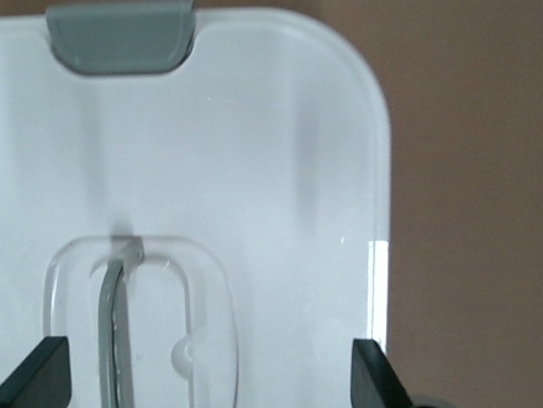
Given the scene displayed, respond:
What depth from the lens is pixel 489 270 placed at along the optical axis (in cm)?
37.9

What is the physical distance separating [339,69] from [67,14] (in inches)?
4.70

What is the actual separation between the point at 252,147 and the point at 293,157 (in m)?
0.018

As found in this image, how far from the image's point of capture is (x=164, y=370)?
24.3 centimetres

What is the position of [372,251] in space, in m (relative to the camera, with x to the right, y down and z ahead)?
(0.045, 0.021, 0.222)

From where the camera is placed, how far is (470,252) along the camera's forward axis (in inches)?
14.84

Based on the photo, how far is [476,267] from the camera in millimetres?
379

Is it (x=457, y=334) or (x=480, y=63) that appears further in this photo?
(x=457, y=334)

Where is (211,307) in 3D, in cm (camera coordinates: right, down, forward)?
(-3.0, 5.0, 23.5)

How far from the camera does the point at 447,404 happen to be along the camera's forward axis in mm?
400

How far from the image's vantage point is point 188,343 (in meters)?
0.240

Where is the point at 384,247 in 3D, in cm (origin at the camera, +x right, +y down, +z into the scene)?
(5.2, 2.0, 22.5)

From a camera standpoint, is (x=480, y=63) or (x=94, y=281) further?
(x=480, y=63)

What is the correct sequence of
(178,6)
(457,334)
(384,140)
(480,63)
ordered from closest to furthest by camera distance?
(178,6), (384,140), (480,63), (457,334)

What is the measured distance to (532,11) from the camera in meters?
0.343

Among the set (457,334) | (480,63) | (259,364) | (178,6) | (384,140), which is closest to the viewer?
(178,6)

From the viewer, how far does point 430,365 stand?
39.4cm

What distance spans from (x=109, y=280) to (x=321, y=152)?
0.112 m

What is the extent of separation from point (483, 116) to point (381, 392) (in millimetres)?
290

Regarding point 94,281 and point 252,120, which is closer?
point 252,120

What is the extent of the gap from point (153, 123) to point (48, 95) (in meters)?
0.050

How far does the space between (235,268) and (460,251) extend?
220mm

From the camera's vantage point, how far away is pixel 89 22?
196mm
